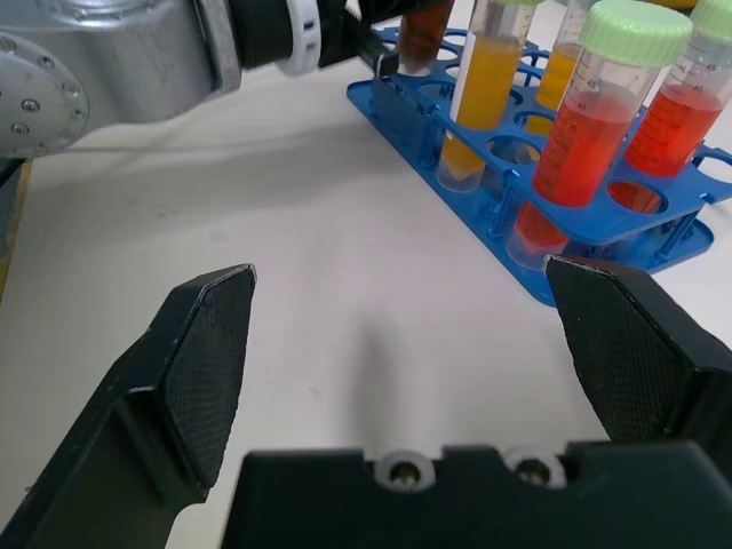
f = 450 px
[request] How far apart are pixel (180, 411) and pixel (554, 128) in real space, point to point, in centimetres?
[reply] approx. 19.1 cm
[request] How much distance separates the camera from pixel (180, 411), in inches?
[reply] approx. 2.5 in
